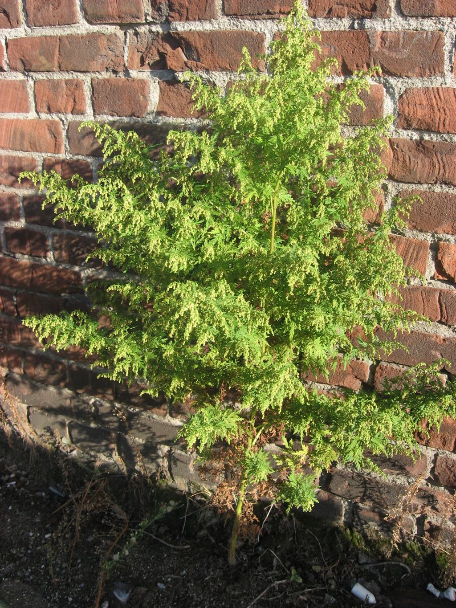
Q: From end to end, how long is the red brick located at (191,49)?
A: 22 centimetres
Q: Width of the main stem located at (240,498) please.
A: 1 centimetre
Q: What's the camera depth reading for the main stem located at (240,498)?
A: 124 centimetres
